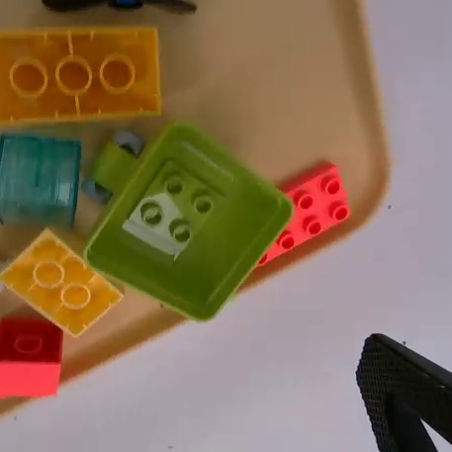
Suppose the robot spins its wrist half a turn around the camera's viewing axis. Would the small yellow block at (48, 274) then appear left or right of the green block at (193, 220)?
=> Right
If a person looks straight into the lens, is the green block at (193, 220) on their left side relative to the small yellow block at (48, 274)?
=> Yes
